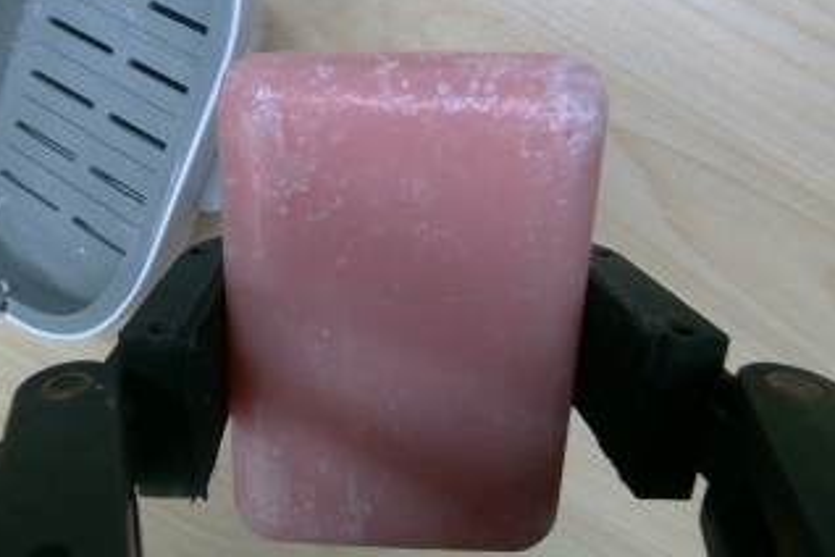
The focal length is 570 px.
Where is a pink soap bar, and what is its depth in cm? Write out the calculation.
Position in the image: (413, 161)
Edges: (229, 302), (581, 302)
Size in the image = 581 - 229 = 352 px
Physical size ≈ 4.9 cm
Distance from the camera = focal length × physical size / size in the image = 570 × 4.9 / 352 = 7.9 cm
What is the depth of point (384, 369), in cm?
8.1
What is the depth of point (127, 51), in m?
0.159
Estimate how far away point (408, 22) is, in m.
0.183
